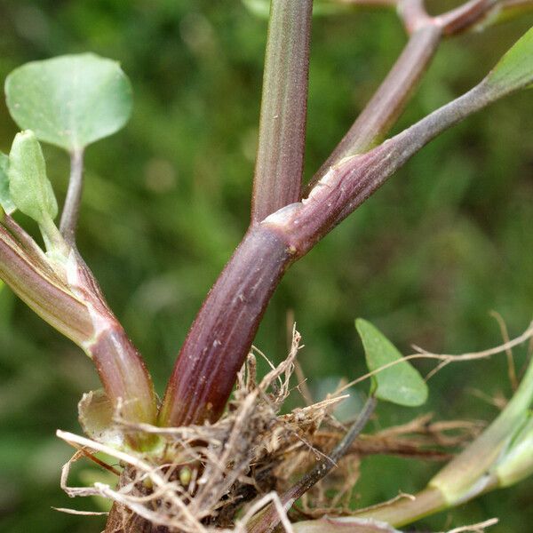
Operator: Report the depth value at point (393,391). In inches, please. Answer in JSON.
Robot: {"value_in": 3.2}
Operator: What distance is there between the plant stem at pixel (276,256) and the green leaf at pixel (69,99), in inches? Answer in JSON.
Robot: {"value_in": 1.1}
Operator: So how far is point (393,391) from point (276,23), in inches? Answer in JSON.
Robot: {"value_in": 1.1}
